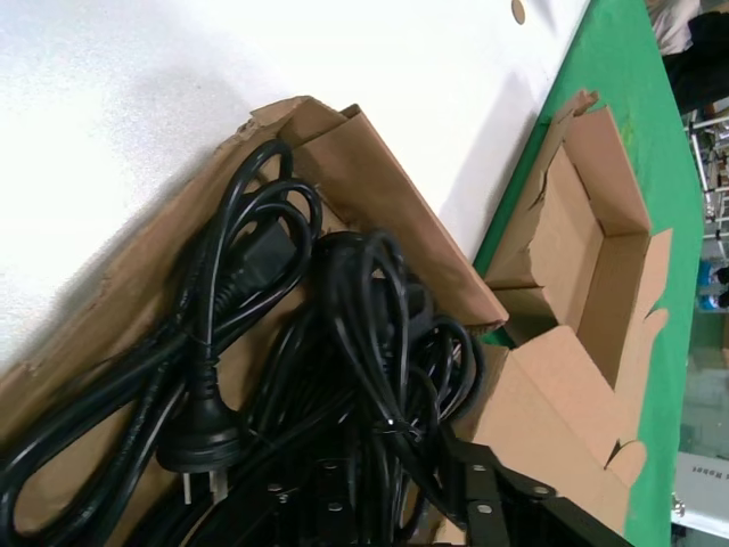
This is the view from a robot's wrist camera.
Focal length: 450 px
> Give the depth of the point at (703,490) relative to the camera.
1977 millimetres.
> Measure how far the point at (635,455) and the point at (703,490) are from each other.
2168 millimetres.
> So how far away from us is the point at (635,455) in this picture?
404 millimetres.
> what depth is the point at (207,237) at
190 millimetres.
> Assess if the point at (691,421) is at a larger distance from the camera than the point at (67,261).
Yes.
> Which is nearest the camera out of the point at (523,47) and the point at (253,409)?
The point at (253,409).
> Give me the direct distance from the point at (523,47) to the point at (67,261).
461 millimetres.
